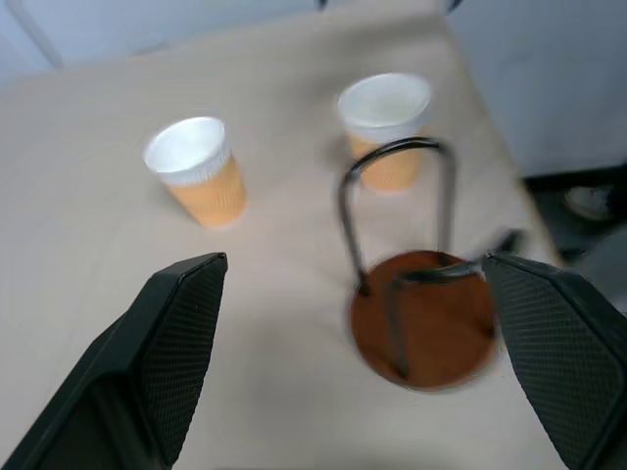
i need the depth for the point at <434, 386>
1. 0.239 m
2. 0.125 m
1.
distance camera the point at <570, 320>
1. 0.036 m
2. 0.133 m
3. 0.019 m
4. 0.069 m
4.
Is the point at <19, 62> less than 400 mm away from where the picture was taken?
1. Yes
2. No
2.
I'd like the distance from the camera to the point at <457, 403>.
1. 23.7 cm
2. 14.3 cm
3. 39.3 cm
1.
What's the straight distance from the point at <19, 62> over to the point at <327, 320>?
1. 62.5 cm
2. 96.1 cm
2.
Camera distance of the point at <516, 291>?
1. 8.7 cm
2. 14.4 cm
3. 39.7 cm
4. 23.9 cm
1.
